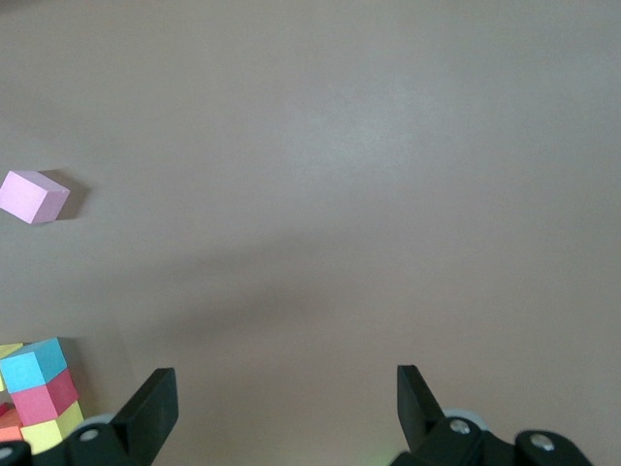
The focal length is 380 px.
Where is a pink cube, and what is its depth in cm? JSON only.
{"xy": [33, 196], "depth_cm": 56.3}
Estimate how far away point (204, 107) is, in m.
0.61
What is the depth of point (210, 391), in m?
0.68
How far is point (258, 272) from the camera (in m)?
0.65
